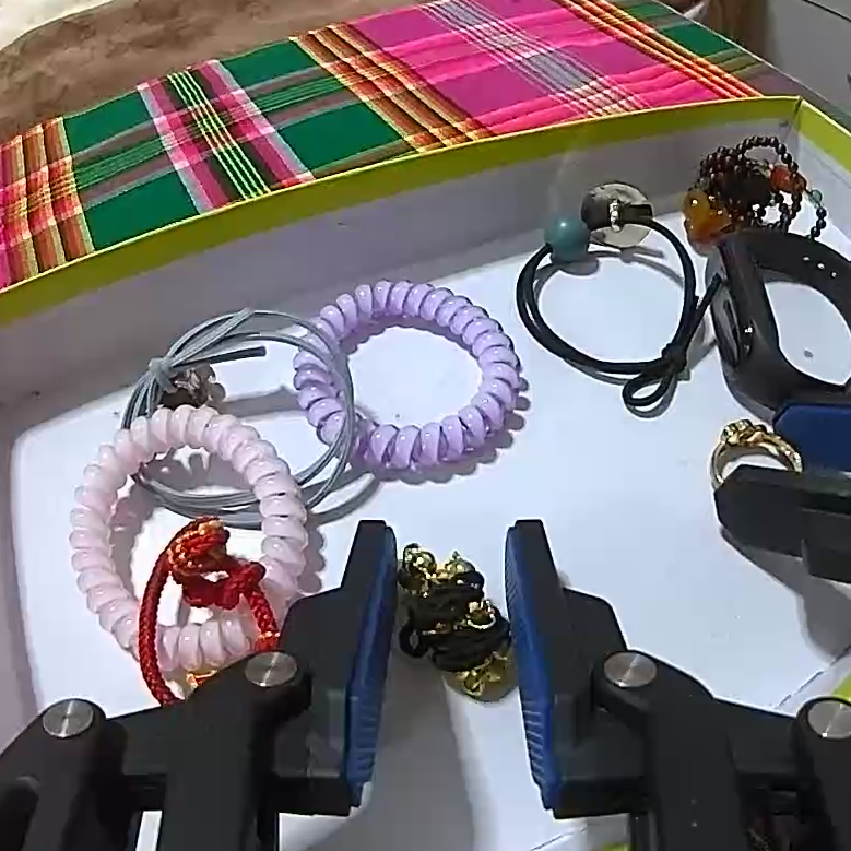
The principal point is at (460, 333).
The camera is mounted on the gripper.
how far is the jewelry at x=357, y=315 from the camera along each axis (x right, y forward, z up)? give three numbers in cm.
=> [-2.5, 16.5, 1.3]
